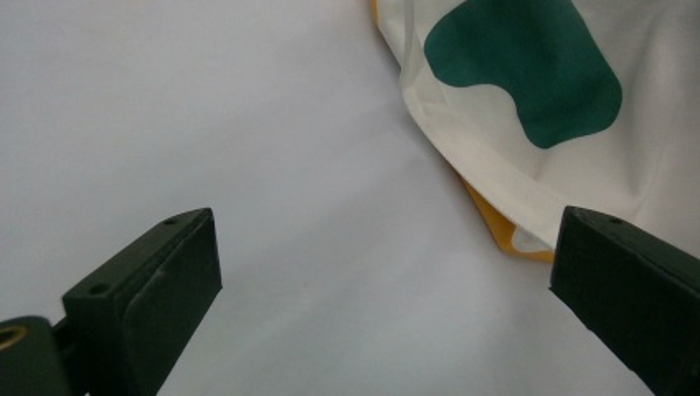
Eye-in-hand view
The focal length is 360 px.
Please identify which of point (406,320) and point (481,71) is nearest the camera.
Point (406,320).
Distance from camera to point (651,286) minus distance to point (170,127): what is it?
-14.6 centimeters.
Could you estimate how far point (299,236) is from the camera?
19.1 centimeters.
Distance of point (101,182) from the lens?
19.0 centimeters.
